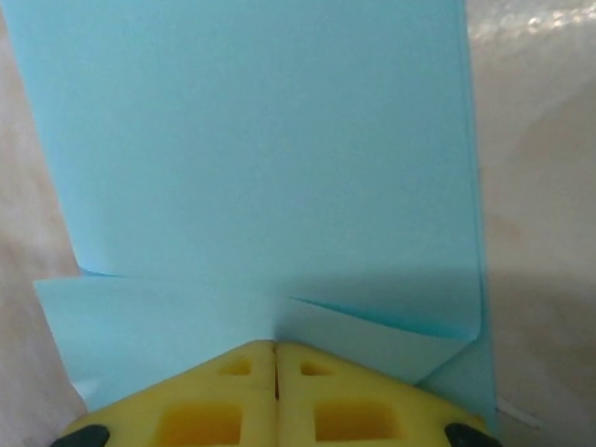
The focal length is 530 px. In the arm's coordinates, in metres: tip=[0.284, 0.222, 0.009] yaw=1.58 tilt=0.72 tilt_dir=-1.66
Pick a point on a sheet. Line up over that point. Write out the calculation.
Sheet: pixel (244, 70)
Spot straight below the gripper: (279, 364)
Gap right in the image: about -0.006 m
Gap up in the image: about 0.052 m
Image right, in the arm's axes = (cos(yaw), sin(yaw)) = (cos(1.58), sin(1.58)) = (-0.009, 1.000)
Image up, in the arm's axes = (-sin(yaw), cos(yaw)) = (-1.000, -0.009)
Move = gap right * image right + gap up * image up = -0.006 * (-0.009, 1.000) + 0.052 * (-1.000, -0.009) = (-0.052, -0.006) m
New position = tip + move = (0.284, 0.222) + (-0.052, -0.006) = (0.232, 0.216) m
Length of the move = sqrt((-0.052)^2 + (-0.006)^2) = 0.052 m
Already lined up (within 0.02 m)? 0.052 >= 0.02, so no
